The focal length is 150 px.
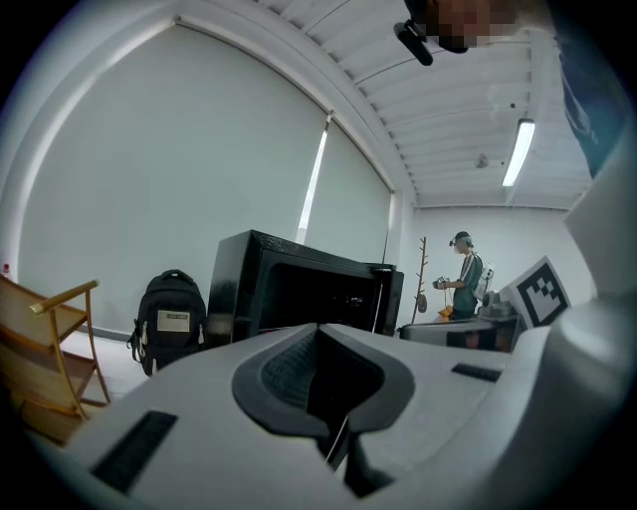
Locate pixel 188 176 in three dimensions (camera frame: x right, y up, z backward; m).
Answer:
(-0.673, 0.391, -0.581)

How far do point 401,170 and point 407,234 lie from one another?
1165mm

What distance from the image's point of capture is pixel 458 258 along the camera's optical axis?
7.651ft

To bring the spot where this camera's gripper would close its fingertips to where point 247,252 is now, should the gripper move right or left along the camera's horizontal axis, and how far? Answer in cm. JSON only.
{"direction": "left", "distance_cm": 9.4}

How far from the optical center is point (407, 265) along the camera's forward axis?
105.92 inches

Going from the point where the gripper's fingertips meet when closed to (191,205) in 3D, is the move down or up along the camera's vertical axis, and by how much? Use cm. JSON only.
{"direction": "up", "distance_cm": 29.3}

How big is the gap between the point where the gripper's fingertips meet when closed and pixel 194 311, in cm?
69.4

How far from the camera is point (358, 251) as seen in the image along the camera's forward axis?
1773 millimetres

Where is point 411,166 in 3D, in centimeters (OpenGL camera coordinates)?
(162.6, 150.6, -218.6)

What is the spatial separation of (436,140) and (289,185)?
2193mm

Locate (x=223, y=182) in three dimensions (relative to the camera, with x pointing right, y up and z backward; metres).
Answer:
(-0.540, 0.394, -0.721)

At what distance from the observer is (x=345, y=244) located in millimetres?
1569

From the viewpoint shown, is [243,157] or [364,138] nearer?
[243,157]

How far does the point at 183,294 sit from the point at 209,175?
61.8cm

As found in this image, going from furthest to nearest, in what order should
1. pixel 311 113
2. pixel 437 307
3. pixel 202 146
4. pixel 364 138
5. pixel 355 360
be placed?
pixel 437 307
pixel 364 138
pixel 311 113
pixel 202 146
pixel 355 360

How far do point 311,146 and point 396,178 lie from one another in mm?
1824

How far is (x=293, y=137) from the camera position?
1.017 metres

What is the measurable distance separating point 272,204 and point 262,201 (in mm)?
74

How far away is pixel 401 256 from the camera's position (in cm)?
237.2

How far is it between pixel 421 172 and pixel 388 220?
1.126m

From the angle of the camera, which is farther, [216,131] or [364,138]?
[364,138]

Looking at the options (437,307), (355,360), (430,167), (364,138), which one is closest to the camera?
(355,360)

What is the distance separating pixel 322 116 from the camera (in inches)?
48.16

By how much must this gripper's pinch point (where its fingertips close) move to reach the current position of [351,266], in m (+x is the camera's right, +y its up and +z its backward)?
(0.062, 0.023, -0.205)

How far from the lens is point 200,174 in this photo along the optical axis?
62.4 cm

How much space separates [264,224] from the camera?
93.0cm

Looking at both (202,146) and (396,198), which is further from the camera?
(396,198)
